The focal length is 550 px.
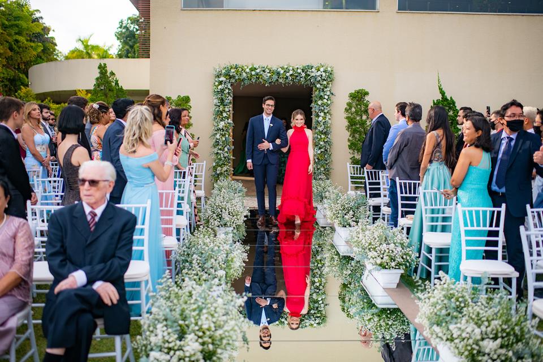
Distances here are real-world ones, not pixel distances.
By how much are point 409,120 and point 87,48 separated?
3581 cm

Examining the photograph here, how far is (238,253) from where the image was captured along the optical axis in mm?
5805

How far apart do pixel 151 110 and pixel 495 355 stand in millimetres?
4071

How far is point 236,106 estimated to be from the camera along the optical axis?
73.9 feet

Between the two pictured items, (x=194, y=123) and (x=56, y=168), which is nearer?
(x=56, y=168)

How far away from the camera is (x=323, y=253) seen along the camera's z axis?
304 inches

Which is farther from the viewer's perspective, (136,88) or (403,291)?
(136,88)

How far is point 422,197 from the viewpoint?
19.9ft

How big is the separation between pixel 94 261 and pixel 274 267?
12.1ft

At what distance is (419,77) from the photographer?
13.4 m

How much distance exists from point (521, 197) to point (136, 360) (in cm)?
380

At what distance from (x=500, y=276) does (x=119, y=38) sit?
46.8 meters

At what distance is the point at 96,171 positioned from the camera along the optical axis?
3486mm

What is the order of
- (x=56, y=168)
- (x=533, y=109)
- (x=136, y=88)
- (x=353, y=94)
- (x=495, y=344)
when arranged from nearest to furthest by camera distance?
(x=495, y=344) → (x=533, y=109) → (x=56, y=168) → (x=353, y=94) → (x=136, y=88)

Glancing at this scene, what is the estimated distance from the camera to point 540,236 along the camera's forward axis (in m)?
4.41

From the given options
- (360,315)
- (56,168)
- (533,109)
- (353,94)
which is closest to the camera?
(360,315)

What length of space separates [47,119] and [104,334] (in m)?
5.86

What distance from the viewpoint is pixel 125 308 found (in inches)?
135

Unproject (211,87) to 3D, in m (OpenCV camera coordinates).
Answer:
(-1.47, -2.28, 13.30)

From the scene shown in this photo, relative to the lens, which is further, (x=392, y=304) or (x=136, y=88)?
(x=136, y=88)

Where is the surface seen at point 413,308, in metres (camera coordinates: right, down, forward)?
(1.32, 1.19, 5.08)

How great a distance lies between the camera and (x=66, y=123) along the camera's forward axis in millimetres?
4938

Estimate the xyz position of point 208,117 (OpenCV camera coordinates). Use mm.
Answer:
(-1526, -1539, 13336)
